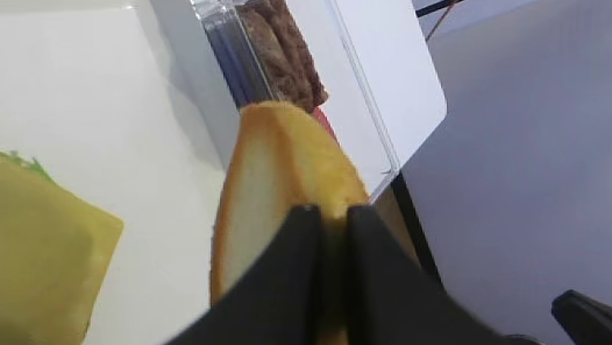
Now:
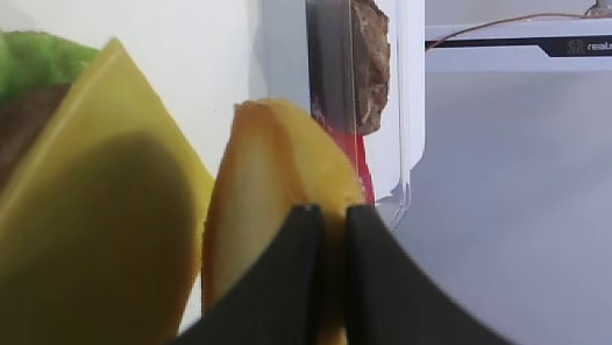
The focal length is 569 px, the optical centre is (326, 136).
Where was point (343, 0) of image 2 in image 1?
[232, 16]
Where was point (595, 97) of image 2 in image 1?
out of view
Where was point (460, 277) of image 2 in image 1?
[578, 217]
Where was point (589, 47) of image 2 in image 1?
out of view
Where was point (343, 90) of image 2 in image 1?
[261, 90]
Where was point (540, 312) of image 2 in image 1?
out of view
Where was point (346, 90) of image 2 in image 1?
[262, 90]
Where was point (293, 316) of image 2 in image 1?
on the gripper
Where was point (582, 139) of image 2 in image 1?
out of view
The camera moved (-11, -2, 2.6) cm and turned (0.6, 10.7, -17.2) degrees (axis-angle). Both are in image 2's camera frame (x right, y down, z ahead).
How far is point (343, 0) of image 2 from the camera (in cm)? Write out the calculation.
Same point in image 1: (232, 16)
Lens distortion: small
Without the rotation = (232, 16) rotated by (-0.6, -10.7, 17.2) degrees = (162, -23)
Shift in x = 162 - 343 = -181 px
Pixels from centre = 162 - 326 = -164 px
Depth = (focal length · move right - pixels from centre · move ahead) / shift = (569 · (-11) - (-164) · 2.6) / (-181) = (-6259 - (-426.4)) / (-181) = -5832.6 / (-181) = 32.2 cm
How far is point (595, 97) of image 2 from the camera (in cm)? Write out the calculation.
Same point in image 1: out of view, so can't triangulate
Estimated depth ≈ 173.9 cm
